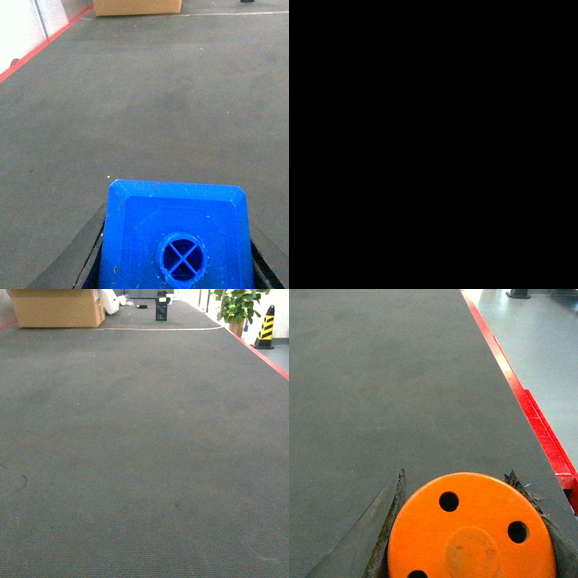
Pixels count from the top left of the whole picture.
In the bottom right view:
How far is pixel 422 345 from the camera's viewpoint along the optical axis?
614mm

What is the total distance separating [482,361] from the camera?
1.894 feet

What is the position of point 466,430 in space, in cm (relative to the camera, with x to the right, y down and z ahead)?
(5.4, -0.4, 40.8)

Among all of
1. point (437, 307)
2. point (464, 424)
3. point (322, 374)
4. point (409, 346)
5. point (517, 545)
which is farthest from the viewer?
point (437, 307)

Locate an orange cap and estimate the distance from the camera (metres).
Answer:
(472, 527), 0.069 metres

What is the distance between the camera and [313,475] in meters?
0.320

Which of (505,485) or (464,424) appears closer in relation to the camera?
(505,485)

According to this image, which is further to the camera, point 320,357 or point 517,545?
point 320,357

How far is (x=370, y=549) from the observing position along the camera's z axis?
0.061 metres

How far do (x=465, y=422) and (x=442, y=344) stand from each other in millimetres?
296

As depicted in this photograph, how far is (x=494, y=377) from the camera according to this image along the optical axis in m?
0.529

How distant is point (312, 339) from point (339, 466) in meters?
0.424

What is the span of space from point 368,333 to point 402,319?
138 millimetres

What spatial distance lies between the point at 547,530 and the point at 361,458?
1.001 feet

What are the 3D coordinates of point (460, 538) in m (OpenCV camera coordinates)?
(0.008, 0.030, 0.068)

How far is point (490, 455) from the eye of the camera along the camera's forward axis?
368mm

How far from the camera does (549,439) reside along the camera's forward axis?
1.323 feet

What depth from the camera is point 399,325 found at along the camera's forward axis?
0.689 m
